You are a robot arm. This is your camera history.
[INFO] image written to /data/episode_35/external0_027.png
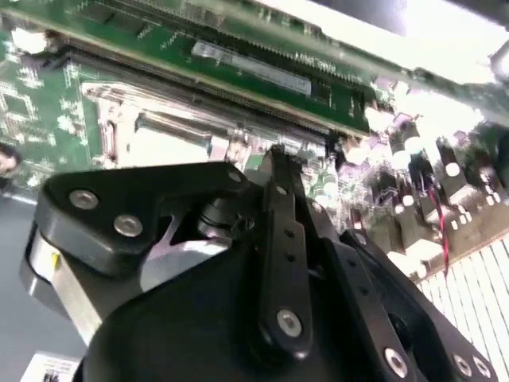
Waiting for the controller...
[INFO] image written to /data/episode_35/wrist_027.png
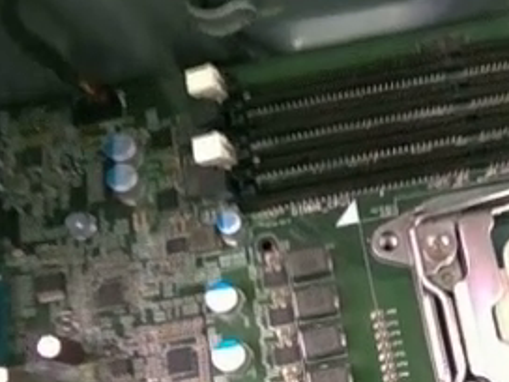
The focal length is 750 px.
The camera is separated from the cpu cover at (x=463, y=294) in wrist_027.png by eighteen centimetres.
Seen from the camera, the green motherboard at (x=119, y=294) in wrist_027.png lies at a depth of twenty-one centimetres.
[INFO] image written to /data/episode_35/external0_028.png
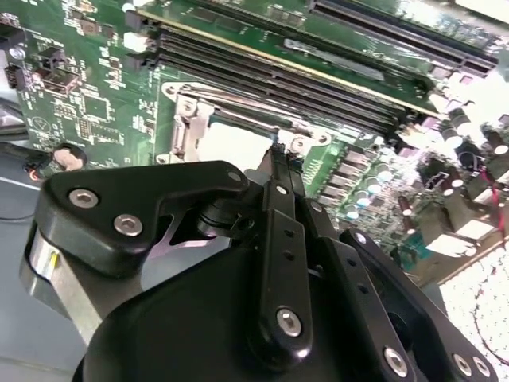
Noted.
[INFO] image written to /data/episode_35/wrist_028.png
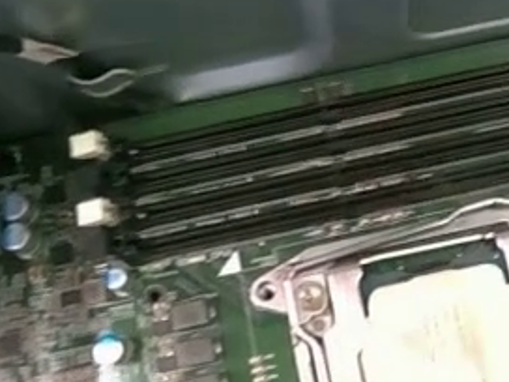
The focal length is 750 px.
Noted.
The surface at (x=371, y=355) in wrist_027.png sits nineteen centimetres from the camera.
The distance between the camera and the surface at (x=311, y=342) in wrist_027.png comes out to nineteen centimetres.
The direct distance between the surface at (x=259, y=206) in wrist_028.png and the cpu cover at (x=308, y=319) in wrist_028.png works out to four centimetres.
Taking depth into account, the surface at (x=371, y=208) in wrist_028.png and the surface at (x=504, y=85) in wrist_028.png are six centimetres apart.
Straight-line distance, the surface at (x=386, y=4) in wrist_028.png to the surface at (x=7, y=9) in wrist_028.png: ten centimetres.
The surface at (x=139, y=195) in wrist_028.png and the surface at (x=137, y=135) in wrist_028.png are two centimetres apart.
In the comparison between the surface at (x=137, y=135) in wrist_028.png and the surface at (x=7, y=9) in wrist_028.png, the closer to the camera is the surface at (x=7, y=9) in wrist_028.png.
